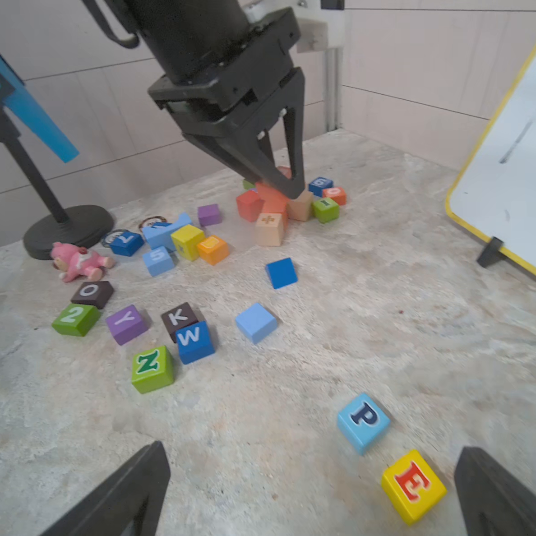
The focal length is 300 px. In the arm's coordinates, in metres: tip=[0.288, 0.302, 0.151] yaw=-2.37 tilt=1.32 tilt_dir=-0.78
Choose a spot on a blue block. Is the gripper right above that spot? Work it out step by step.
Blue block: pixel (363, 422)
Spot straight below the gripper: below the picture
Gap right in the picture ≈ 0.032 m
Gap up in the picture ≈ 0.072 m
Picture right, in the arm's axes = (cos(yaw), sin(yaw)) = (cos(-2.37), sin(-2.37)) = (-0.717, -0.697)
Picture up, in the arm's axes = (-sin(yaw), cos(yaw)) = (0.697, -0.717)
Move = gap right × picture right + gap up × picture up = 0.032 × (-0.717, -0.697) + 0.072 × (0.697, -0.717) = (0.027, -0.074) m
Target = tip + move = (0.288, 0.302) + (0.027, -0.074) = (0.315, 0.228) m
Length of the move = √(0.027² + (-0.074)²) = 0.079 m
Lined up (within 0.02 m)? 0.079 ≥ 0.02, so no
